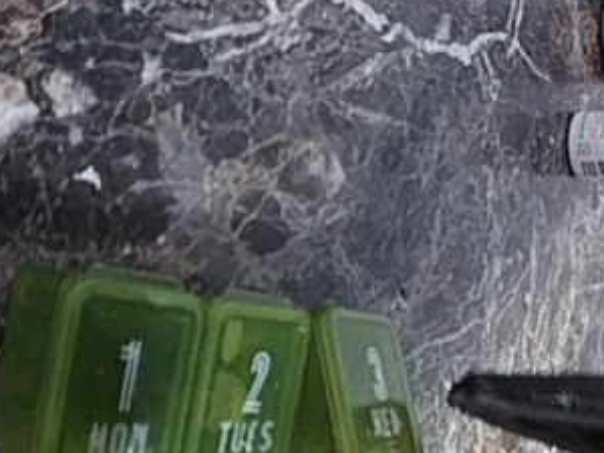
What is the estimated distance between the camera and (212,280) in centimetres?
15.0

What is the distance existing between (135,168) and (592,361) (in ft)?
1.114

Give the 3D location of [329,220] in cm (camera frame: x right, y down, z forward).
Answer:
(0.7, -0.2, 18.0)

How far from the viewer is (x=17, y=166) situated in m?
0.113

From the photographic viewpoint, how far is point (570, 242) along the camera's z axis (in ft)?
1.090

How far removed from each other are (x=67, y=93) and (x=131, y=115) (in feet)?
0.050

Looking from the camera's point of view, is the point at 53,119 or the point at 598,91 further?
the point at 598,91

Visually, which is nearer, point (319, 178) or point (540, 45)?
point (319, 178)

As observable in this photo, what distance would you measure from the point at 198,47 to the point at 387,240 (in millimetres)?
87

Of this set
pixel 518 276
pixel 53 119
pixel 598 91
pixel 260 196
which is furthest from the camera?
pixel 598 91

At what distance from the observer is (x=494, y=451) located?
0.919 ft

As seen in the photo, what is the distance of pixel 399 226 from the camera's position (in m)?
0.206

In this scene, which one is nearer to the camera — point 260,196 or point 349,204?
point 260,196

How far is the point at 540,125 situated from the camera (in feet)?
0.954

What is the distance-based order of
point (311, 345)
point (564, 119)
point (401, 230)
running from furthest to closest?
1. point (564, 119)
2. point (401, 230)
3. point (311, 345)

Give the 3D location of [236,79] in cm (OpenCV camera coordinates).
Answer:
(-1.5, -3.3, 15.1)

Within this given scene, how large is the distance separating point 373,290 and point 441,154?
0.055 metres

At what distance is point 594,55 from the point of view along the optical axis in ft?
1.151

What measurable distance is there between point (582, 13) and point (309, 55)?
0.233 m

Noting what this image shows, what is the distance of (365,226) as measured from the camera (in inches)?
7.58

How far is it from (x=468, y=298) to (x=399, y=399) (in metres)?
0.103

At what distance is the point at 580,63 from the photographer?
1.088 ft

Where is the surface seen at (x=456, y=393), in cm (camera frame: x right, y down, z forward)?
(3.4, 3.8, 15.0)
